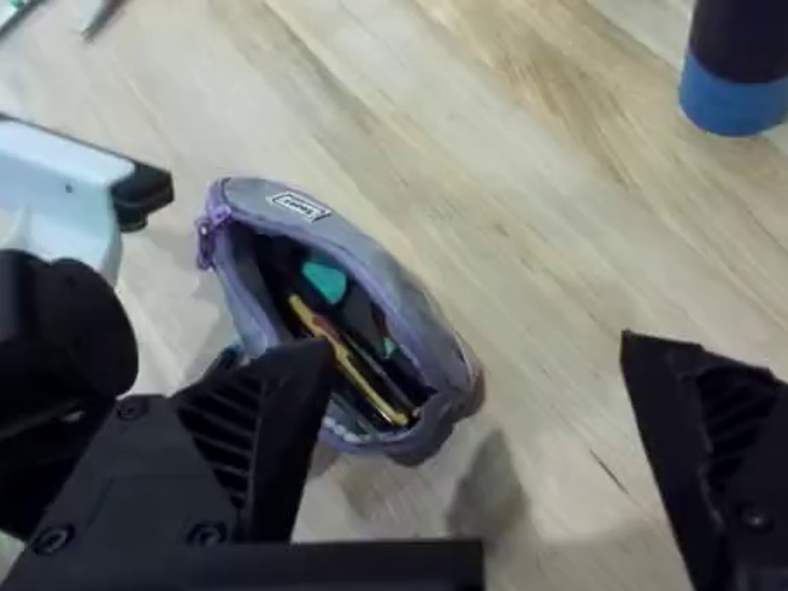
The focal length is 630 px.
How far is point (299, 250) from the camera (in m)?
0.420
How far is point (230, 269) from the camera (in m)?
0.359
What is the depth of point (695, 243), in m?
0.410
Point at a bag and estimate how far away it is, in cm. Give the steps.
Pixel: (366, 328)
Edge pixels: (212, 186), (443, 441)
Span in the image = sqrt((443 - 212)^2 + (441 - 186)^2) = 344 px
Actual span ≈ 21.4 cm
Distance = focal length * actual span / span in the image = 630 * 21.4 / 344 = 39.2 cm
